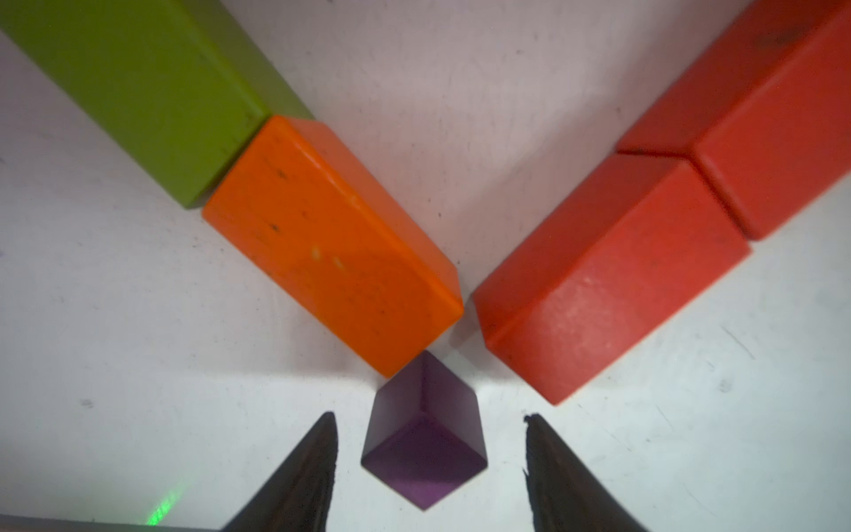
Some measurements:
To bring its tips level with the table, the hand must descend two centimetres.
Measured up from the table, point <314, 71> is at zero centimetres.
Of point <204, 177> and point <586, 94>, point <204, 177> is higher.
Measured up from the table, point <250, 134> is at three centimetres.
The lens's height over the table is nine centimetres.
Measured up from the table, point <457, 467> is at three centimetres.
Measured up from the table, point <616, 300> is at three centimetres.
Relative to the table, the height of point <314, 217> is three centimetres.
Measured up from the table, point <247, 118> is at three centimetres.
